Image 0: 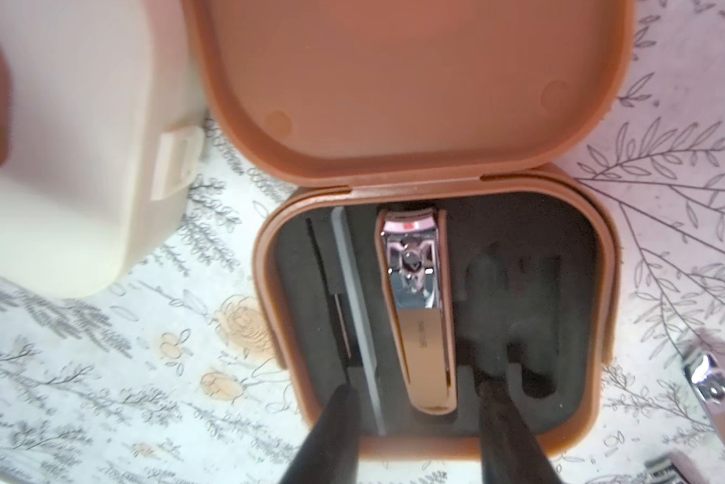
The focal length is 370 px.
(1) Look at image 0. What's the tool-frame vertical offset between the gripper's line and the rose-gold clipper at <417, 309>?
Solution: Up 0.011 m
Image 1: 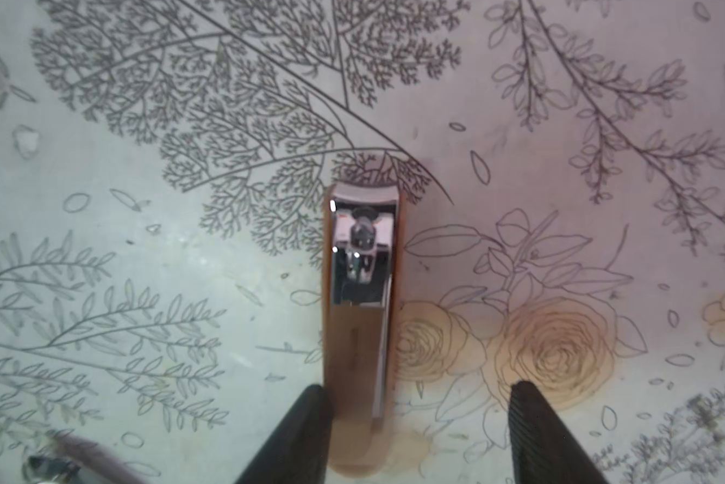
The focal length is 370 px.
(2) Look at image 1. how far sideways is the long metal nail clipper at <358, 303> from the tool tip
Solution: Left 0.014 m
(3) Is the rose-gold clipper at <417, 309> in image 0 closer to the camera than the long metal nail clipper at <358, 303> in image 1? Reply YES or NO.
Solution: NO
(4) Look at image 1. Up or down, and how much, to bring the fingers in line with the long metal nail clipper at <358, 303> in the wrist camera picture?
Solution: Up 0.030 m
